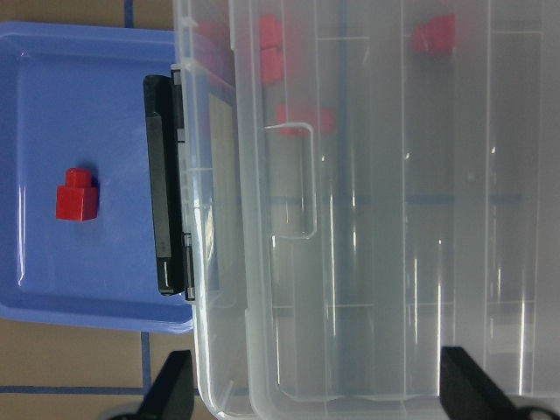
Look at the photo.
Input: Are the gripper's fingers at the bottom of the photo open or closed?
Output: Open
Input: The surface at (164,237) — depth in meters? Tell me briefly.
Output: The surface at (164,237) lies at roughly 0.325 metres from the camera.
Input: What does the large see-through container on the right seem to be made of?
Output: Clear plastic
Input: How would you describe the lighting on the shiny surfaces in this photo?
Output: The light is moderate and leaves bright reflections along the shiny edges and ridges.
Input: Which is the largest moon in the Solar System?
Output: Ganymede
